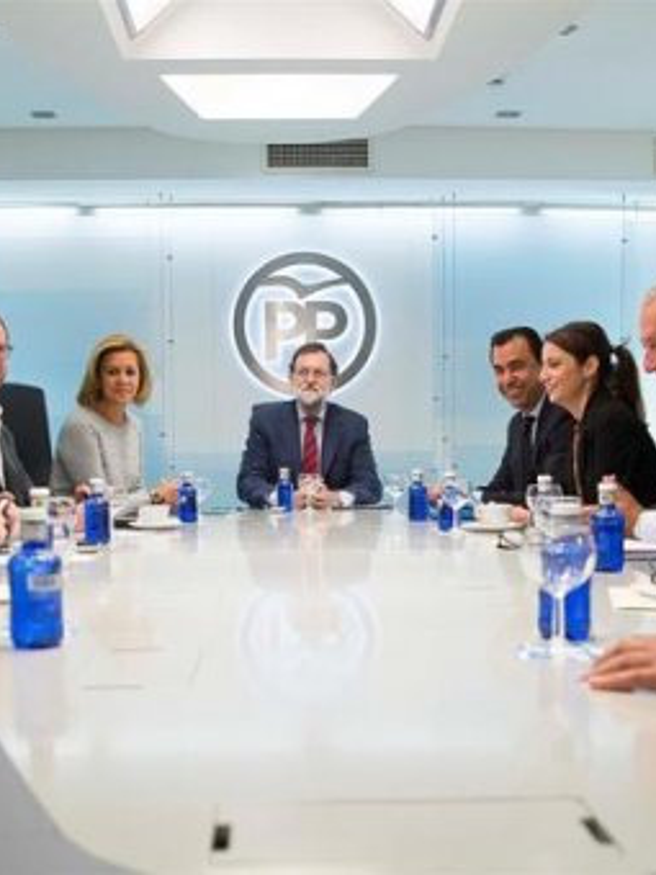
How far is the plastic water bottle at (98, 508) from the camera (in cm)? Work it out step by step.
Edge pixels: (98, 476), (98, 547)
Actual size ~ 18.1 cm
Apparent size = 547 - 476 = 71 px
Focal length ~ 1070 px
Depth = focal length * actual size / apparent size = 1070 * 18.1 / 71 = 272.8 cm
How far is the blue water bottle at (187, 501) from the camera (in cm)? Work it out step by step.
Edge pixels: (187, 472), (187, 523)
Actual size ~ 16.2 cm
Apparent size = 523 - 472 = 51 px
Depth = focal length * actual size / apparent size = 1070 * 16.2 / 51 = 339.9 cm
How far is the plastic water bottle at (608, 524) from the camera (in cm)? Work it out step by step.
Edge pixels: (606, 476), (610, 573)
Actual size ~ 19.6 cm
Apparent size = sqrt((610 - 606)**2 + (573 - 476)**2) = 97 px
Depth = focal length * actual size / apparent size = 1070 * 19.6 / 97 = 216.2 cm
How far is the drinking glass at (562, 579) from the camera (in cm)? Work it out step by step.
Edge pixels: (576, 499), (552, 659)
Actual size ~ 21.9 cm
Apparent size = sqrt((576 - 552)**2 + (659 - 499)**2) = 162 px
Depth = focal length * actual size / apparent size = 1070 * 21.9 / 162 = 144.6 cm
